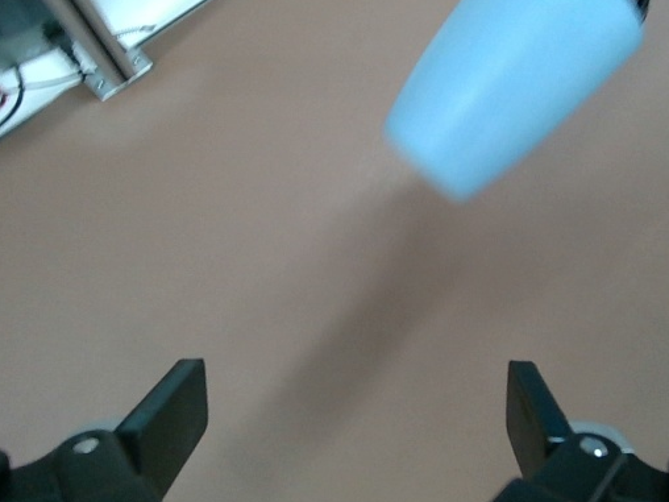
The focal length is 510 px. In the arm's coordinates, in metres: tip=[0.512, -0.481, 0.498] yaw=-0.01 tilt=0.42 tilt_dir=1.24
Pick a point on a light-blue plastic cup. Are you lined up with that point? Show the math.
Light-blue plastic cup: pixel (547, 21)
Where the gripper would land: (326, 369)
Gap right in the picture ≈ 0.110 m
Gap up in the picture ≈ 0.188 m
Picture right, in the arm's axes = (cos(yaw), sin(yaw)) = (cos(-0.01), sin(-0.01)) = (1.000, -0.010)
Picture up, in the arm's axes = (-sin(yaw), cos(yaw)) = (0.010, 1.000)
Move = gap right * picture right + gap up * picture up = 0.110 * (1.000, -0.010) + 0.188 * (0.010, 1.000) = (0.112, 0.187) m
New position = tip + move = (0.512, -0.481) + (0.112, 0.187) = (0.624, -0.294) m
Length of the move = sqrt(0.112^2 + 0.187^2) = 0.218 m
Lined up (within 0.02 m)? 0.218 >= 0.02, so no
